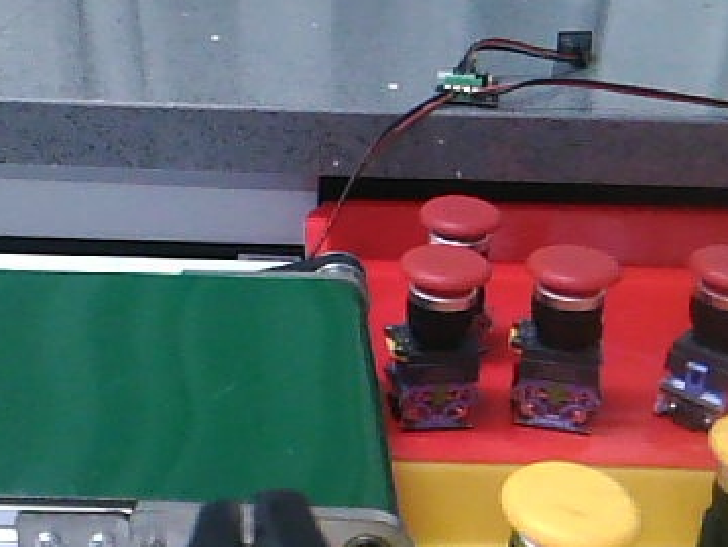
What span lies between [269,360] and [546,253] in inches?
5.59

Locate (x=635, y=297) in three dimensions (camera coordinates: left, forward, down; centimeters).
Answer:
(-14.9, 57.9, 1.4)

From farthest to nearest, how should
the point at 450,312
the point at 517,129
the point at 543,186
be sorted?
the point at 543,186
the point at 517,129
the point at 450,312

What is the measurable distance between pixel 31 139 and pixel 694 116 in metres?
0.36

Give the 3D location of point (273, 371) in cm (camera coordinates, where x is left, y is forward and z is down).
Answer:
(3.2, 35.3, 3.5)

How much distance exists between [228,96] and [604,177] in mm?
215

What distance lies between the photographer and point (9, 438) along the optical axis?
303 millimetres

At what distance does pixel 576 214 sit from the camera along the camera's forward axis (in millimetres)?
602

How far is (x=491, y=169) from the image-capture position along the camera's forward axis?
0.57m

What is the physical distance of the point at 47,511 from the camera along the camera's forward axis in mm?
277

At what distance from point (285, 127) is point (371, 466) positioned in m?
0.29

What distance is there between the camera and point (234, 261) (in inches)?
23.56

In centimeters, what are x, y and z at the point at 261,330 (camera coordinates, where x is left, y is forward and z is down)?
(3.9, 37.7, 2.2)

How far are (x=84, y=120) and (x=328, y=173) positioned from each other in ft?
0.46

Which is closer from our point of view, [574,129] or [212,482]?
[212,482]

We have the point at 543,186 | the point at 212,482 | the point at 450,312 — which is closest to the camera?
the point at 212,482

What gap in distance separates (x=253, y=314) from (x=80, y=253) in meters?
0.25

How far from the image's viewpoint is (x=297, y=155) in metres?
0.56

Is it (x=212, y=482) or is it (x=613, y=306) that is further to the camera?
(x=613, y=306)

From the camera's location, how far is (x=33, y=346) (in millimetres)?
354

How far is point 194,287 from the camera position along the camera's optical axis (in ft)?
1.33

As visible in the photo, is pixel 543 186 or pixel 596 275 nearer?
pixel 596 275

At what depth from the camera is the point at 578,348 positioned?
0.44 m
